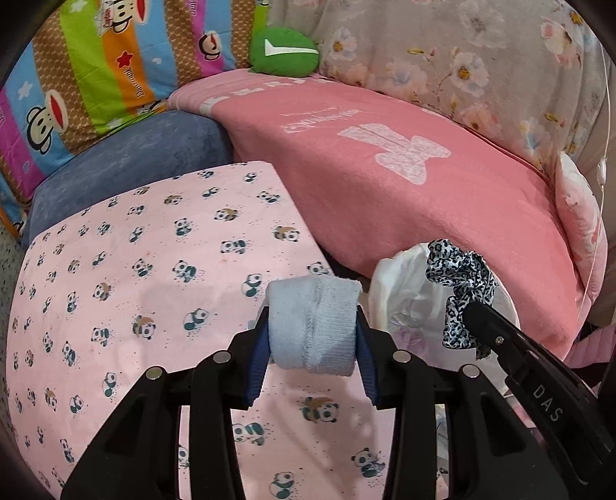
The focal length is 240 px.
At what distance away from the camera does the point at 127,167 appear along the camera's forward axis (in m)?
0.455

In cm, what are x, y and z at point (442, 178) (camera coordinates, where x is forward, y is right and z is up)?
(40.7, 25.8, 14.7)

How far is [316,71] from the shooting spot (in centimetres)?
95.9

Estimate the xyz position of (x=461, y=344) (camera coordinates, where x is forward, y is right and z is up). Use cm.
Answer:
(12.4, 9.6, -6.0)

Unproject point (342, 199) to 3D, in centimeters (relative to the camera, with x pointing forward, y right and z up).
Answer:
(45.3, 5.6, 10.4)

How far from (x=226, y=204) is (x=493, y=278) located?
1.176 ft

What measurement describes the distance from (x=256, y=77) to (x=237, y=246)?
0.912 metres

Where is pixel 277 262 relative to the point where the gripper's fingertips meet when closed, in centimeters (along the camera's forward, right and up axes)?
(16.5, -4.5, 2.3)

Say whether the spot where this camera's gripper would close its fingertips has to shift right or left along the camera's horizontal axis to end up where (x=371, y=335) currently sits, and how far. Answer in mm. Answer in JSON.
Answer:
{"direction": "right", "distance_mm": 23}

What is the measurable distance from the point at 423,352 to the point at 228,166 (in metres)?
0.519

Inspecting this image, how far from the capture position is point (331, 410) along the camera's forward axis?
0.191 meters

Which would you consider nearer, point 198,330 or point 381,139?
point 198,330

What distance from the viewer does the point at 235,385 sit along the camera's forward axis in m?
0.066

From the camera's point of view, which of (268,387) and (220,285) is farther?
(220,285)

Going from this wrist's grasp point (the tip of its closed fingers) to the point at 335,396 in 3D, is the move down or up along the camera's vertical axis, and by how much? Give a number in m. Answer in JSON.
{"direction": "down", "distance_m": 0.106}

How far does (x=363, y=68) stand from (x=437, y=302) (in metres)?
1.017

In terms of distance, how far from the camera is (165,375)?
0.062 meters

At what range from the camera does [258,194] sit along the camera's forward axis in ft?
1.241

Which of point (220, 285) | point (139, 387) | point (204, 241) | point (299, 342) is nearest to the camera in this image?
point (139, 387)

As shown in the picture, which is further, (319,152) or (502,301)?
(319,152)

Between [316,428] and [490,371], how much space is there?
27.5cm

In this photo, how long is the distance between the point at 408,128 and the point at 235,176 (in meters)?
0.484

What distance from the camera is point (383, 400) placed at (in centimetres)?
6.1

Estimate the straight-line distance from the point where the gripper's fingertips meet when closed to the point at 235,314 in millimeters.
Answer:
147

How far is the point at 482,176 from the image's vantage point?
453 mm

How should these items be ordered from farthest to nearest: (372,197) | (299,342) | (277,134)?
(277,134) → (372,197) → (299,342)

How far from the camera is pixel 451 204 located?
357mm
